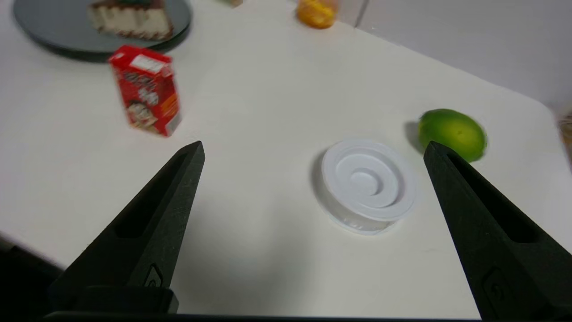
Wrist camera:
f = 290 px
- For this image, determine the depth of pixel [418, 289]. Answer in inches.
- 11.2 inches, roughly.
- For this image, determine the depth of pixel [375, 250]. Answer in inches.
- 11.8 inches, roughly.
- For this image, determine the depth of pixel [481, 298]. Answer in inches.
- 3.4 inches, roughly.
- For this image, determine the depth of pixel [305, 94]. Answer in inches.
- 17.4 inches, roughly.
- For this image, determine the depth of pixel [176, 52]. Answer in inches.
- 17.2 inches, roughly.
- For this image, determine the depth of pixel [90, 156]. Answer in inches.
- 11.4 inches, roughly.
